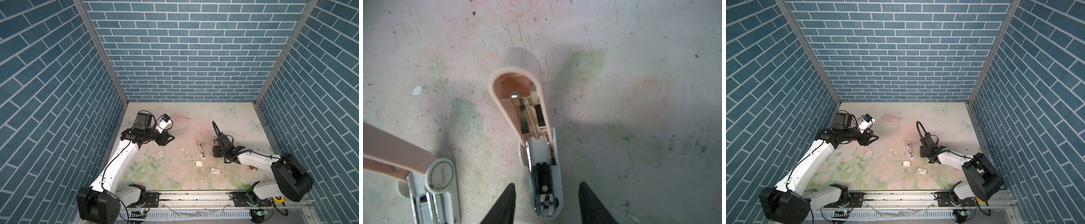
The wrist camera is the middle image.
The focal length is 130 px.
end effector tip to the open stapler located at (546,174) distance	1.1 cm
